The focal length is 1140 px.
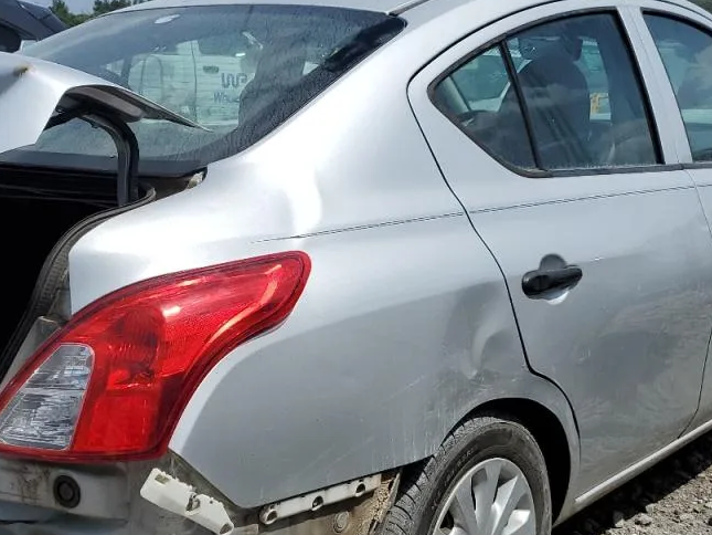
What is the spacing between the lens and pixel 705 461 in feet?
14.6

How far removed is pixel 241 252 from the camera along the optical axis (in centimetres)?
209

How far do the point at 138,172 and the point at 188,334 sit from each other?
0.44 meters

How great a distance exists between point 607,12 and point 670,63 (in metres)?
0.33

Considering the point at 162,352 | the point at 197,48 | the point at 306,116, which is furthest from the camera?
the point at 197,48

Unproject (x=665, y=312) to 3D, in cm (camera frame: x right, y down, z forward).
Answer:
(83, 12, 316)

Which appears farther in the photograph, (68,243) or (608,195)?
(608,195)

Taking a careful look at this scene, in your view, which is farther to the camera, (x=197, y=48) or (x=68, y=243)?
(x=197, y=48)

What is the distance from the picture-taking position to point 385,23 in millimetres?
2709

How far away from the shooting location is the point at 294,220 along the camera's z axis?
220 centimetres

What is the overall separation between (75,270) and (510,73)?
1.35 m

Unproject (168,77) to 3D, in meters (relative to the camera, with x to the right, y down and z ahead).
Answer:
(-0.47, -0.47, 2.88)

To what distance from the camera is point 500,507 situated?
2706 millimetres

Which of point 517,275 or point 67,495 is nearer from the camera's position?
point 67,495

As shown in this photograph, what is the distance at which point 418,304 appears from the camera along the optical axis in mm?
2338

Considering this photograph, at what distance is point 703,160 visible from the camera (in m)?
3.59

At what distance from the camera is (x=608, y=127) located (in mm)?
3252

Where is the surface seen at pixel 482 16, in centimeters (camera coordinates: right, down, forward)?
(30, -61, 286)

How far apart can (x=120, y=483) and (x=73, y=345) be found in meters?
0.26

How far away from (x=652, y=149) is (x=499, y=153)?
806mm

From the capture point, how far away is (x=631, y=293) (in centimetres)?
300

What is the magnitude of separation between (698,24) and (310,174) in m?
2.05

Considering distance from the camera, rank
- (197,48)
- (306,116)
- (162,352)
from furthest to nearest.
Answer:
(197,48), (306,116), (162,352)
